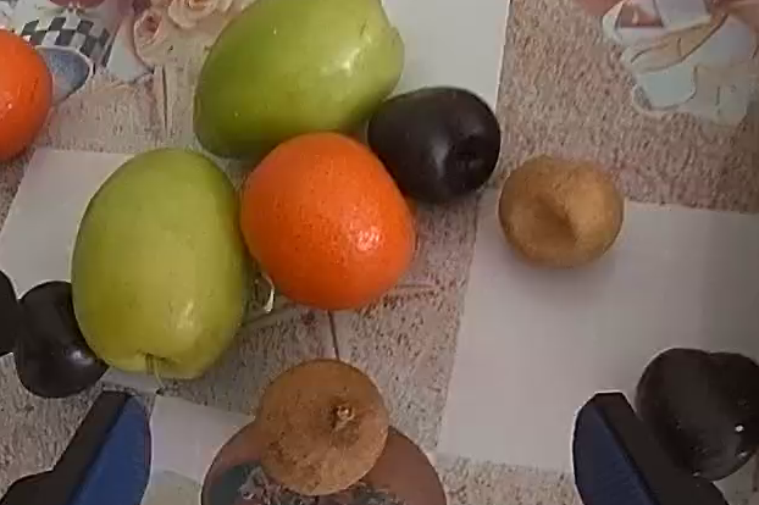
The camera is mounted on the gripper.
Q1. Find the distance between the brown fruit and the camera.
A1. It's about 13.4 cm away.

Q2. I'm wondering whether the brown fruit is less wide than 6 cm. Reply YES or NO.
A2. YES

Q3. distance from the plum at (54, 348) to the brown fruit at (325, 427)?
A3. It's about 6.8 cm.

